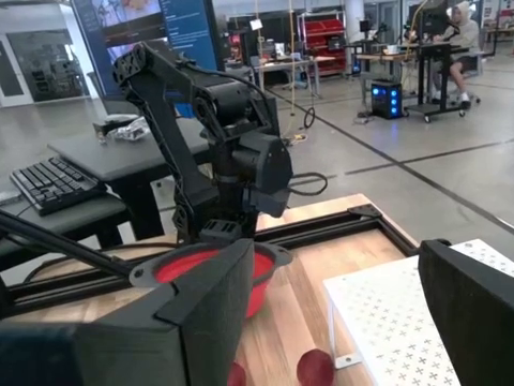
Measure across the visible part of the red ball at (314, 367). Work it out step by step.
Actual size ≈ 4.3 cm
Endpoints: (298, 367), (333, 367)
Size in the image = 333 − 298 = 35 px
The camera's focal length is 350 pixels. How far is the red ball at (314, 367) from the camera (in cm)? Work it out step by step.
Depth = focal length × actual size / size in the image = 350 × 4.3 / 35 = 43.0 cm
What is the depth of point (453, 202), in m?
2.614
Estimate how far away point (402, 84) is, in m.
4.660
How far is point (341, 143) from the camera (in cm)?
417.0
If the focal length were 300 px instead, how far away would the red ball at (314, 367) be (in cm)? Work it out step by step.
Depth = focal length × actual size / size in the image = 300 × 4.3 / 35 = 36.9 cm
